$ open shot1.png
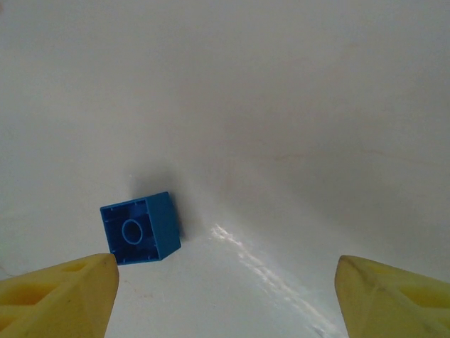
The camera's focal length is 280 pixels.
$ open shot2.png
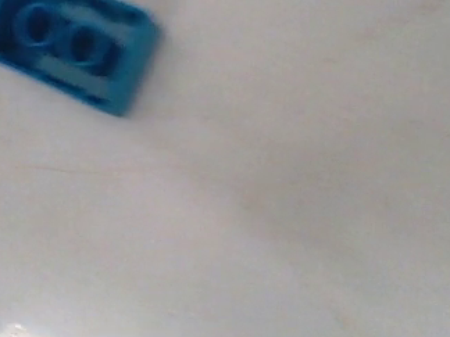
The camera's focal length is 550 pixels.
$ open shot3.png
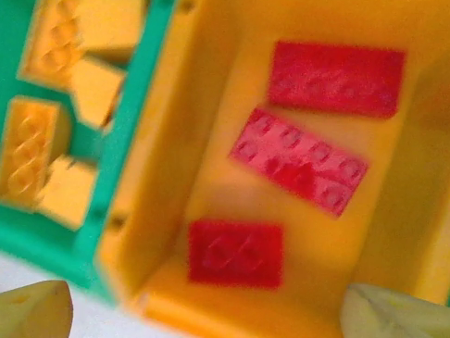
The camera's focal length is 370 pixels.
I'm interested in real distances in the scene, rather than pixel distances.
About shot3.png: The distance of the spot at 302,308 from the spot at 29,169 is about 17 centimeters.
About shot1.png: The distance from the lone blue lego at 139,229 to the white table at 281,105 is 9 centimeters.
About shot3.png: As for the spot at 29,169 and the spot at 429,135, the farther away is the spot at 29,169.
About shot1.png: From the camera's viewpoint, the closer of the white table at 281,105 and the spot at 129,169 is the white table at 281,105.
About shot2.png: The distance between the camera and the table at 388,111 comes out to 17 centimeters.
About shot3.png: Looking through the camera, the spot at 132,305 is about 17 centimeters away.
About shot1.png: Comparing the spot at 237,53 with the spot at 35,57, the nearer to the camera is the spot at 237,53.
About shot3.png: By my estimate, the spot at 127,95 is 14 centimeters from the camera.
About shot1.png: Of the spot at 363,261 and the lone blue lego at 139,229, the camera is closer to the spot at 363,261.
